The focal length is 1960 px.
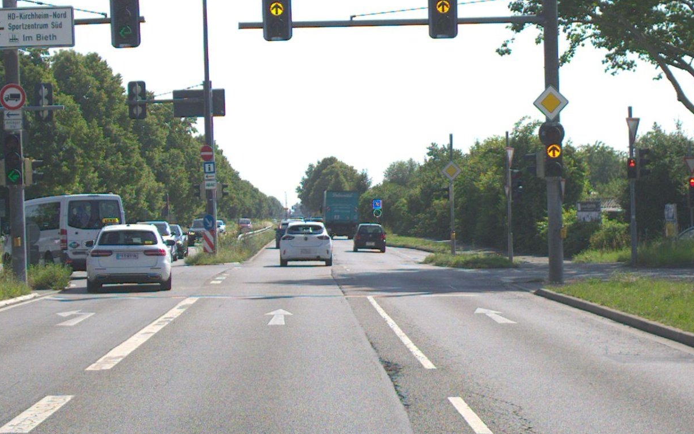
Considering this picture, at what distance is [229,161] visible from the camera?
70312 mm

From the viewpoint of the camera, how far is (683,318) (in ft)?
88.2

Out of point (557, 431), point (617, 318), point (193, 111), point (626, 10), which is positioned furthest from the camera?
point (193, 111)

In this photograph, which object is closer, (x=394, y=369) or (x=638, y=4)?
(x=394, y=369)

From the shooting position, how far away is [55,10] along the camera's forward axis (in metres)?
43.6

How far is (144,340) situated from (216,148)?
4533 cm

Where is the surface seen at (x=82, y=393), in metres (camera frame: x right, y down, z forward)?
(-2.38, 1.57, 17.52)

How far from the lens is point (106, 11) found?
143 ft

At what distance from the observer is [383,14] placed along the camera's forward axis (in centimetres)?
4387

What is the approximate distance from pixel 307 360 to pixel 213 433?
7.17 m

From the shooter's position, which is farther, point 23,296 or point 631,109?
point 631,109

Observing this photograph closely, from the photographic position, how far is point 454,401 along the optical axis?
16.9 m

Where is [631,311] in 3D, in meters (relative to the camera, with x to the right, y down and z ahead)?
(4.36, 1.44, 30.04)

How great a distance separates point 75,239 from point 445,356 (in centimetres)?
3381

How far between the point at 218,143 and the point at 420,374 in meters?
50.7

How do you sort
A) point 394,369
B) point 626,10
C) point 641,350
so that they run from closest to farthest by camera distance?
point 394,369 < point 641,350 < point 626,10

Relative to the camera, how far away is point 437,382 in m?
18.5

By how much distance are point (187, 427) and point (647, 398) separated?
4.46m

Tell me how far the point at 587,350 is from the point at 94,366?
5.92 meters

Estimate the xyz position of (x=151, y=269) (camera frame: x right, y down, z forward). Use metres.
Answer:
(-4.17, 1.11, 41.79)

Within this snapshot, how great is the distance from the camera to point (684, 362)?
20.9m

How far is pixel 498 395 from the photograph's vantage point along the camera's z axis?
17230 mm
